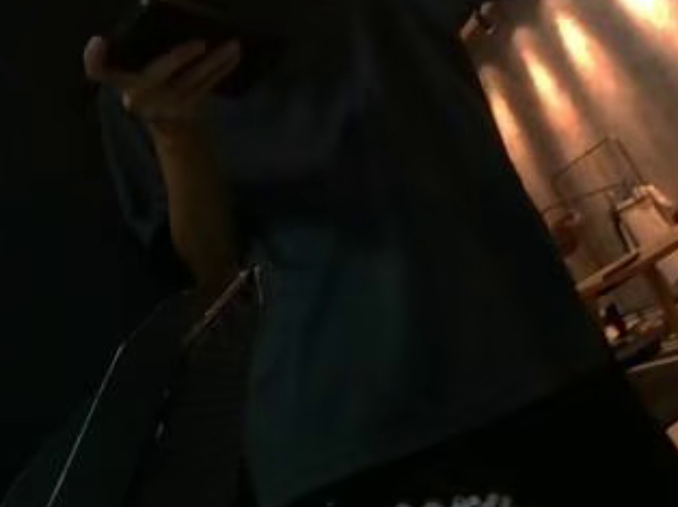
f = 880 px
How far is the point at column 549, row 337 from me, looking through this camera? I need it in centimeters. 88.6 centimeters
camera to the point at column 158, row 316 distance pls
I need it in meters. 0.094 meters
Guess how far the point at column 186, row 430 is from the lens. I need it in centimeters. 8.4 centimeters
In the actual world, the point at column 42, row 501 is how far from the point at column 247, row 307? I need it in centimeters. 3.5 centimeters
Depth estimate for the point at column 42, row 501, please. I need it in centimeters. 7.6 centimeters
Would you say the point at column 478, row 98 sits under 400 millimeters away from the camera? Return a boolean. False
